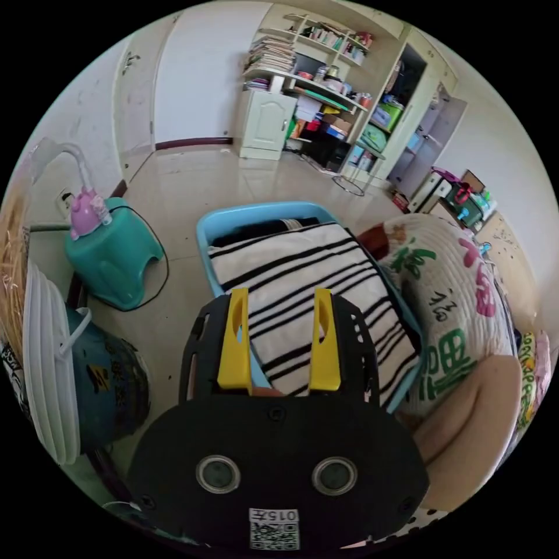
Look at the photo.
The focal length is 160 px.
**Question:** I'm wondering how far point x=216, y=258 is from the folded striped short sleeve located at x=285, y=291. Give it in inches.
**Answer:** 4.9 inches

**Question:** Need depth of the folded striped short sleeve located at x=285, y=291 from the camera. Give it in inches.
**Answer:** 9.7 inches

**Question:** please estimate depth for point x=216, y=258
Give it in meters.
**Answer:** 0.255 meters

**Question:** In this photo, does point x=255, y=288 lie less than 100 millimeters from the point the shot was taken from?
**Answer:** no

